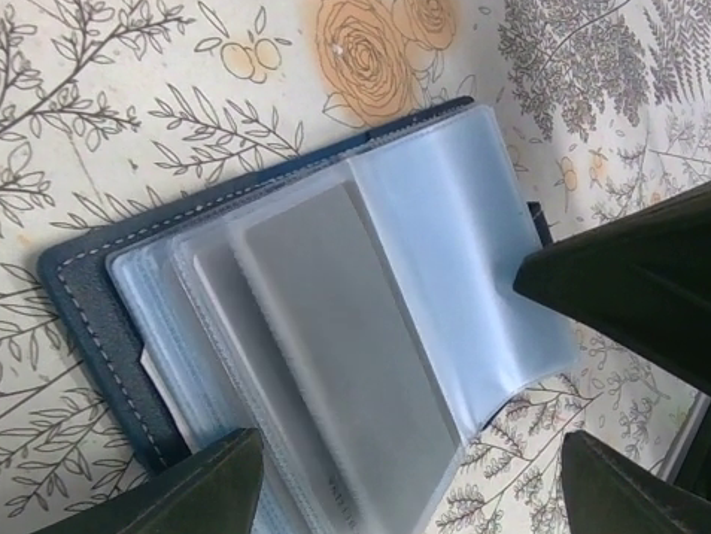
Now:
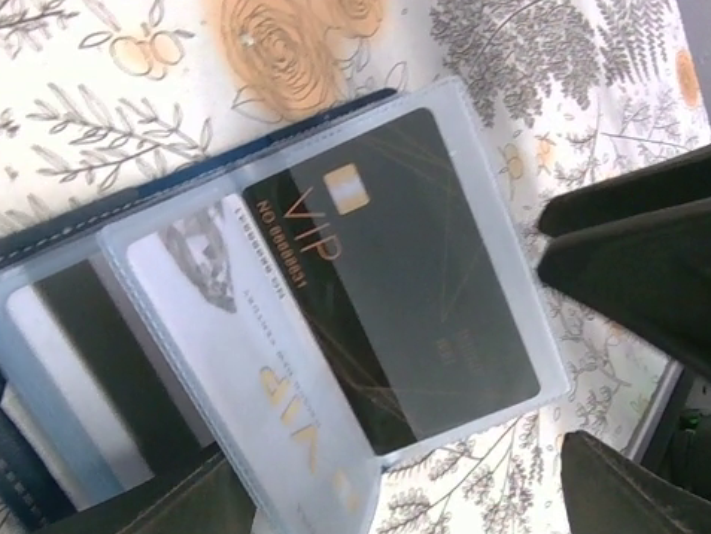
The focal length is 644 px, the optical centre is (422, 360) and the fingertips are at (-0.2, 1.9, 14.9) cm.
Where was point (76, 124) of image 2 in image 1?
[189, 122]
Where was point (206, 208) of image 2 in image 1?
[299, 204]
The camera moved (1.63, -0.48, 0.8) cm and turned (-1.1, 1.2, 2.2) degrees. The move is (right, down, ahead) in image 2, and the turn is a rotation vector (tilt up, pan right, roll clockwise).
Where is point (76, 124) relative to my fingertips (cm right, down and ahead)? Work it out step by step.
Same point in image 1: (189, 122)
Lens distortion: small
Without the rotation = (189, 122) rotated by (1.1, -1.2, -2.2) degrees = (163, 115)
Parallax in x = 163 - 76 = 87 px
Pixels from centre = 163 - 422 = -259 px
Depth = (focal length · move right - pixels from centre · move ahead) / parallax = (644 · 1.63 - (-259) · 0.8) / 87 = (1049.72 - (-207.2)) / 87 = 1256.92 / 87 = 14.4 cm
Right of the camera = (x - centre x) · depth / focal length = (76 - 422) · 14.4 / 644 = -7.7 cm
Down from the camera = (y - centre y) · depth / focal length = (124 - 360) · 14.4 / 644 = -5.3 cm
Offset = (right, down, depth) - fingertips = (-7.7, -5.3, 14.4) - (-0.2, 1.9, 14.9) = (-7.5, -7.2, -0.5) cm
Is that point where the fingertips would close? no
